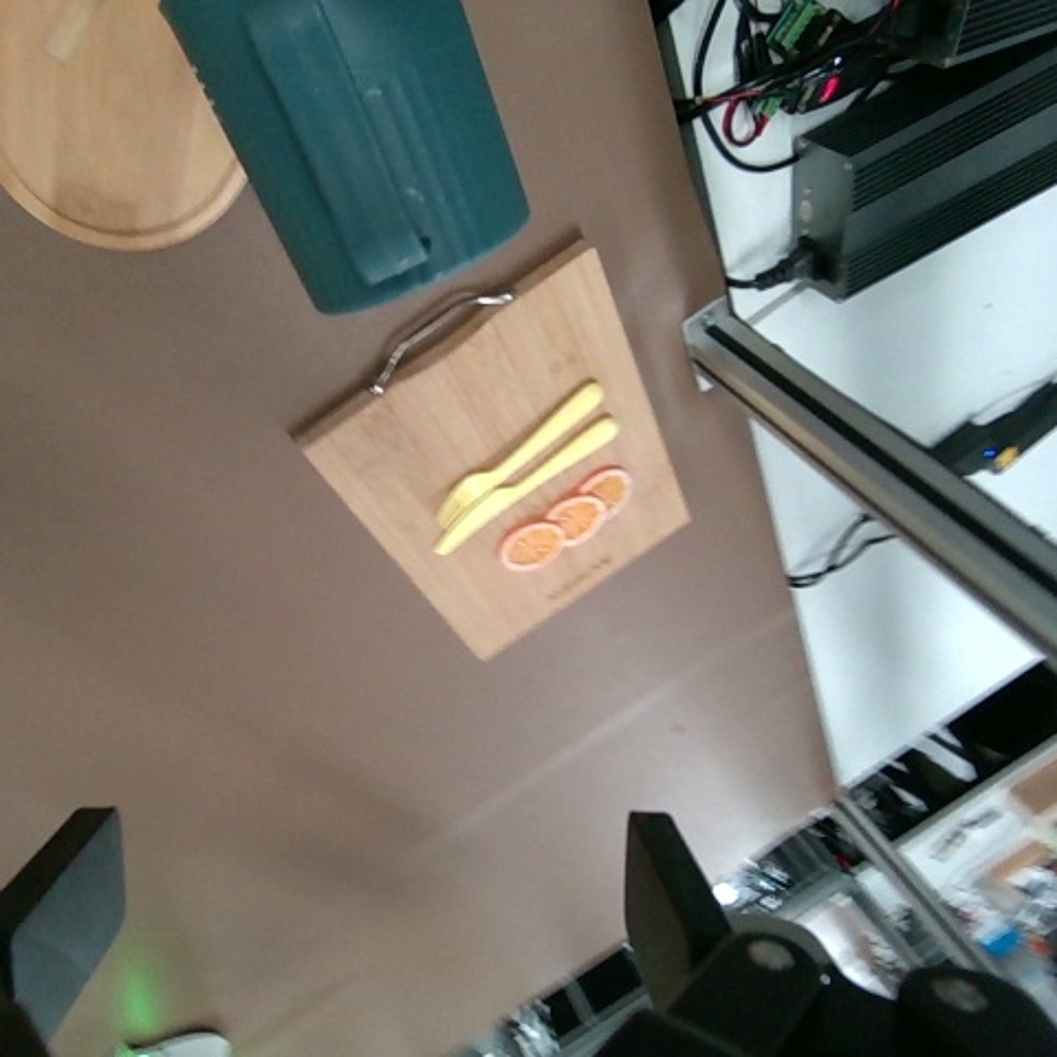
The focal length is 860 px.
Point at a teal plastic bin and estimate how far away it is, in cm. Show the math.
Location: (357, 133)
Edges: (245, 169), (476, 50)
Size in the image = sqrt((476 - 245)**2 + (169 - 50)**2) = 260 px
Real size ~ 6.9 cm
Depth = focal length * real size / size in the image = 860 * 6.9 / 260 = 22.8 cm
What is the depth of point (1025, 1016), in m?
0.092
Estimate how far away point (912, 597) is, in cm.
115.6
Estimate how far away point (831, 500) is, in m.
0.913
